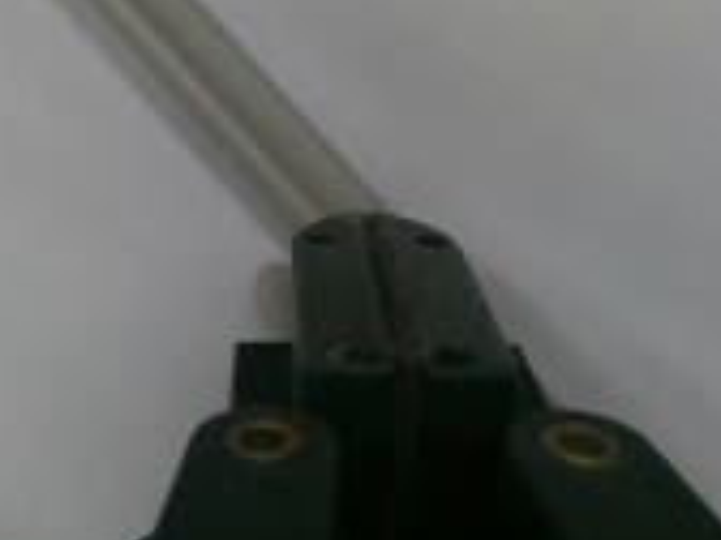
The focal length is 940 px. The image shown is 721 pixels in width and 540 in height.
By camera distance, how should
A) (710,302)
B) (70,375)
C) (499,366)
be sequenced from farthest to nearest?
1. (710,302)
2. (70,375)
3. (499,366)

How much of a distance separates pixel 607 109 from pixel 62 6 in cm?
7.5

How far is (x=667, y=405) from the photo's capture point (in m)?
0.112

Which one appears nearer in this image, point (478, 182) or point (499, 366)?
point (499, 366)

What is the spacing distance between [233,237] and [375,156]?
0.063 ft

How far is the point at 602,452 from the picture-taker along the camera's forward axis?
0.243 ft

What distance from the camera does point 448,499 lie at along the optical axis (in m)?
0.080

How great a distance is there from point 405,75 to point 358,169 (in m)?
0.021

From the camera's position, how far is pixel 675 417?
10.9 cm

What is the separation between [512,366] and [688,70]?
0.075 metres

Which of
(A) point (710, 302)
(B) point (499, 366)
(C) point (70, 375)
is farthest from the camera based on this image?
(A) point (710, 302)

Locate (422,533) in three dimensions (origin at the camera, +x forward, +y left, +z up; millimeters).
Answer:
(80, -5, -22)

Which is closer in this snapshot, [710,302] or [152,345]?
[152,345]

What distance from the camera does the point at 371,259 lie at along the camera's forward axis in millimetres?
94

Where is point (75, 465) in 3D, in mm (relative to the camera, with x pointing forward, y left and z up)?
(99, 31, -21)

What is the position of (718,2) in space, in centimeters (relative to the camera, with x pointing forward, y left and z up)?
(13.9, -5.2, 3.9)

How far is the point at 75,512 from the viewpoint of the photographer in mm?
97

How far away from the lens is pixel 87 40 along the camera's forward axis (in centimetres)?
11.2

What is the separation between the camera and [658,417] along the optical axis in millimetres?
106

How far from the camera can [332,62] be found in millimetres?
114

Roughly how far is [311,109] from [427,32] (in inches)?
1.22

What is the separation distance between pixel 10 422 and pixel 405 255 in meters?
0.046
